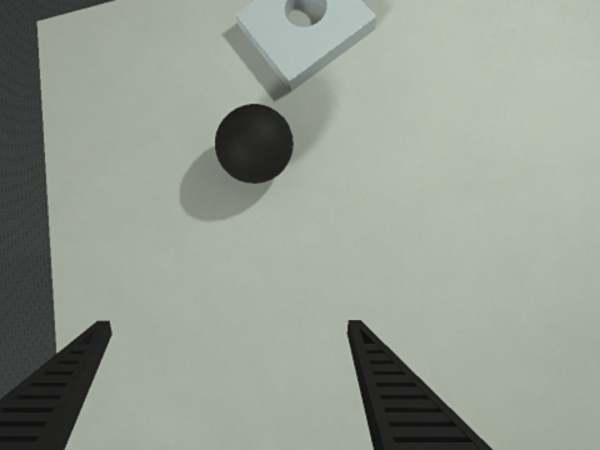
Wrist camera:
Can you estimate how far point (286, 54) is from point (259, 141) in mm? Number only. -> 91
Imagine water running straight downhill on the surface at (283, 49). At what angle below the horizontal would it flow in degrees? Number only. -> 0
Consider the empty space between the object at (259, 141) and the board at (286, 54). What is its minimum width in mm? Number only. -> 30
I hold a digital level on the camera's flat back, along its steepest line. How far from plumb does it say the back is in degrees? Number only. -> 79
